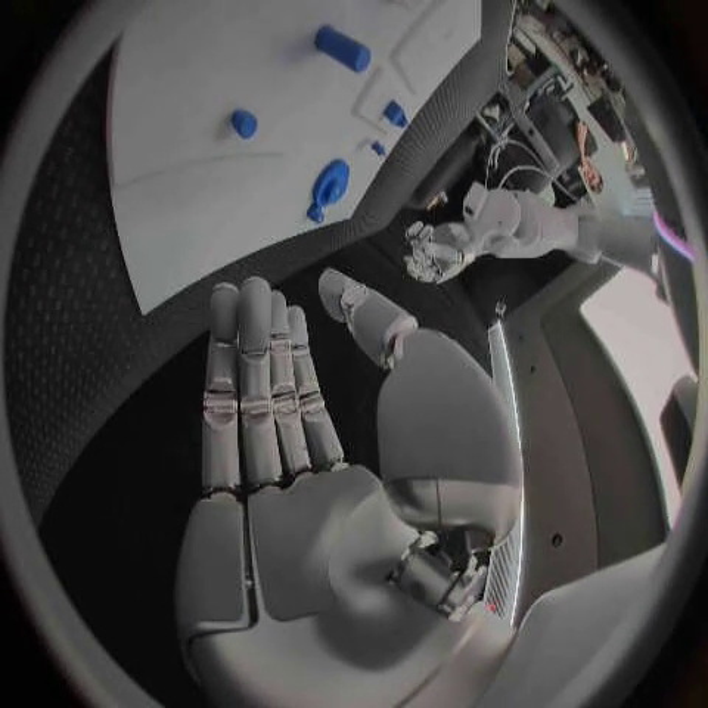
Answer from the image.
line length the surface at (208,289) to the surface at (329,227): 0.254 metres
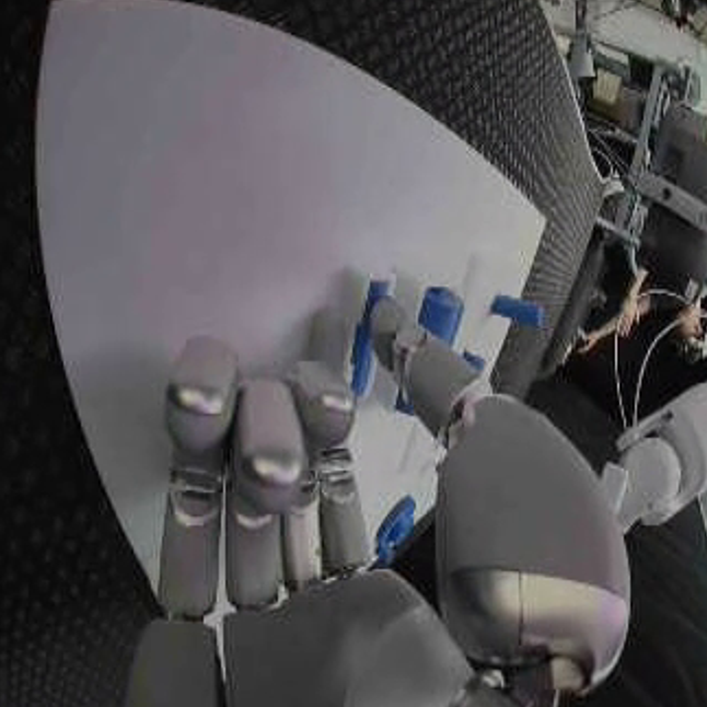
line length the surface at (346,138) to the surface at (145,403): 0.108 metres
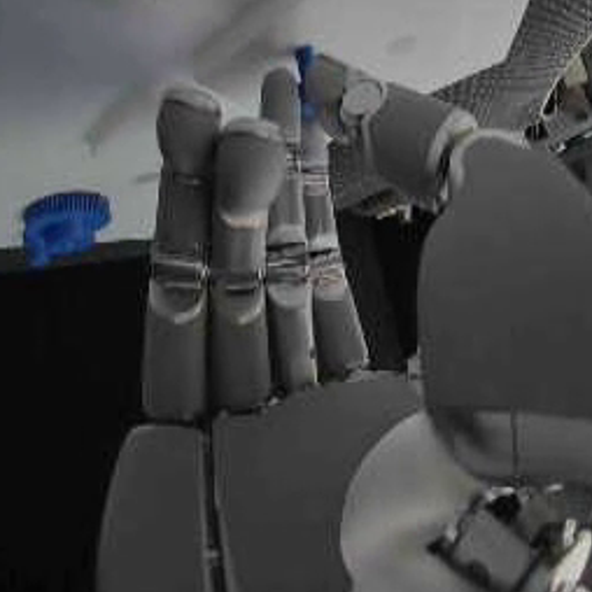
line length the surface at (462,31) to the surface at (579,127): 1.200 metres
